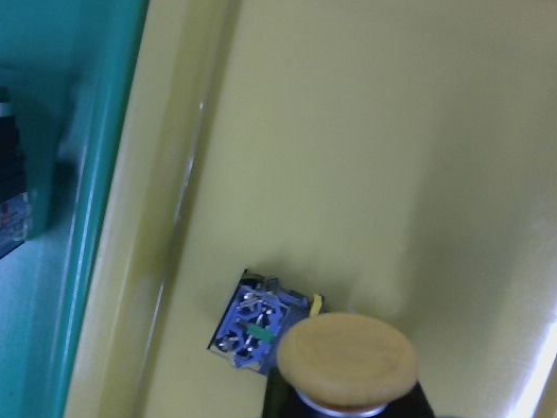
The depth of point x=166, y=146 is 204 millimetres.
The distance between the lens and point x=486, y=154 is 228 millimetres.
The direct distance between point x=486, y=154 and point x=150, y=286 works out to 167 millimetres.
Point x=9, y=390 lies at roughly 245 millimetres from the camera.
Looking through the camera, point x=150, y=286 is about 224 millimetres away.
